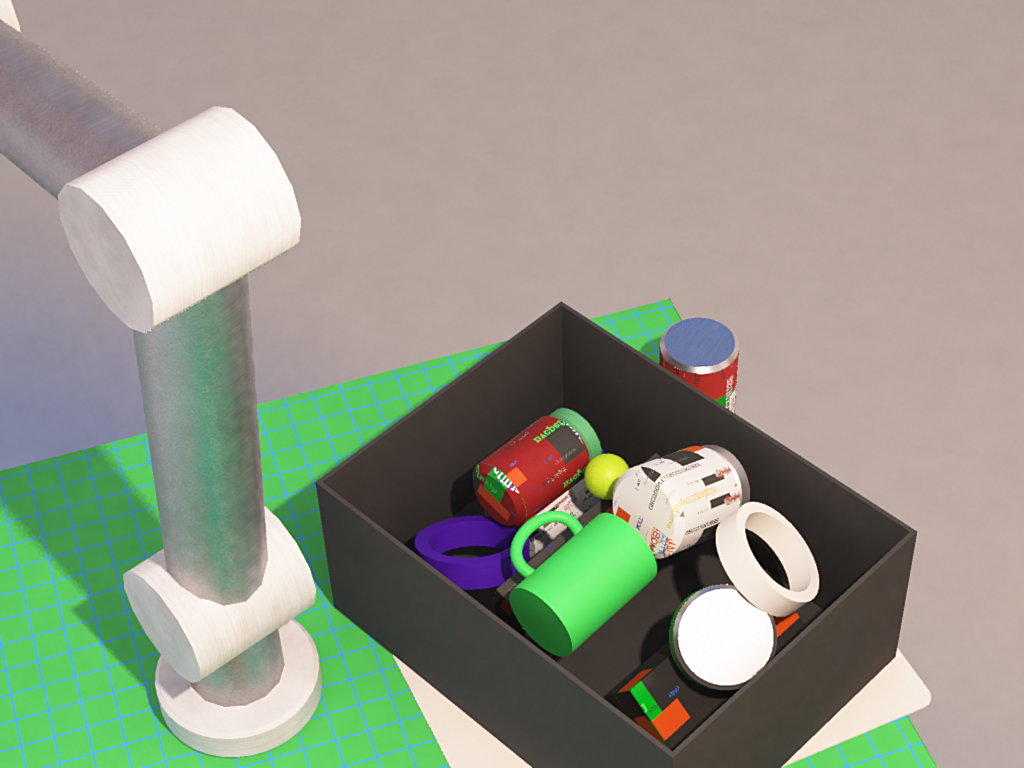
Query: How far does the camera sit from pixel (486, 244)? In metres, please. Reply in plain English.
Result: About 3.34 m from the camera.
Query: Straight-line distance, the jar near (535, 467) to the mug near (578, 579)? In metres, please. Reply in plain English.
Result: Approximately 0.14 m.
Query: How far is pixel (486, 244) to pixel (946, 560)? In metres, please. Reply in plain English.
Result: approx 0.93 m
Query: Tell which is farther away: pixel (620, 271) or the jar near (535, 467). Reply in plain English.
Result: Pixel (620, 271), I'd say.
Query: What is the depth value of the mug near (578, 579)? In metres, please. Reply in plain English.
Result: It's roughly 1.67 m from the lens.
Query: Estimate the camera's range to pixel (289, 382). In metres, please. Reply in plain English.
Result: I'd say 3.14 m.
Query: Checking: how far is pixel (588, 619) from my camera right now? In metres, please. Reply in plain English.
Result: It's 1.67 m away.
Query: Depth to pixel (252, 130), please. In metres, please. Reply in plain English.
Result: Estimated at 1.33 m.
